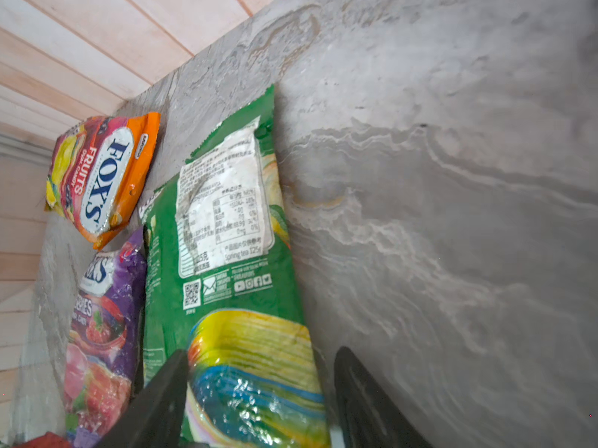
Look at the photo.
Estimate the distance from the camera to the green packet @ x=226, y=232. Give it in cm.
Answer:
About 11.3cm
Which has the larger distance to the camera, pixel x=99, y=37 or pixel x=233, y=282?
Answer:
Pixel x=99, y=37
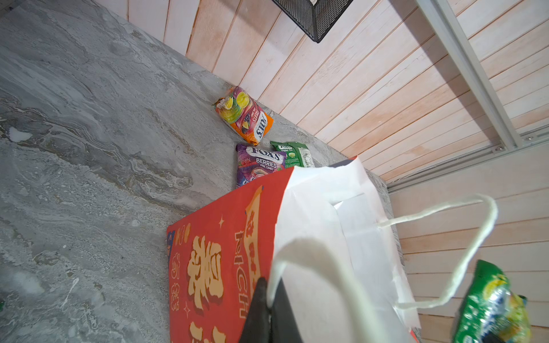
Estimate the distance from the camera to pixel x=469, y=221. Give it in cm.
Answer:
About 64.4cm
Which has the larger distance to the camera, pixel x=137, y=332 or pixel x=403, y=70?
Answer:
Pixel x=403, y=70
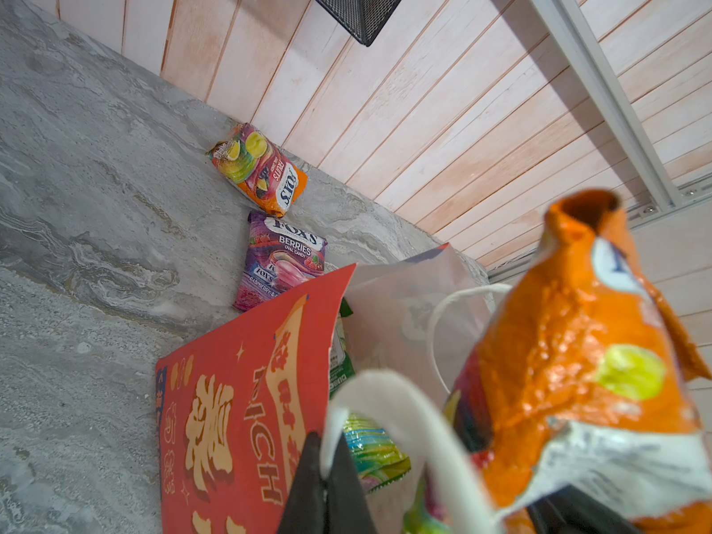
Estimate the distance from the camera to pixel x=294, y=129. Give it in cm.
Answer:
About 51.7cm
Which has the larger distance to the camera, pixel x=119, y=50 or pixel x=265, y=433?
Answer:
Pixel x=119, y=50
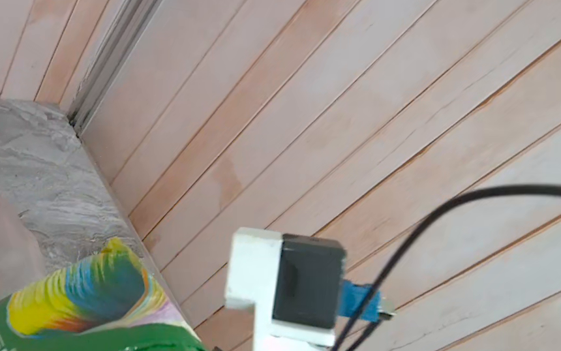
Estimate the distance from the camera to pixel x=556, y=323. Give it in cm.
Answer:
About 55.8cm
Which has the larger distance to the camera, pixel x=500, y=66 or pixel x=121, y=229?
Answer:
Pixel x=121, y=229
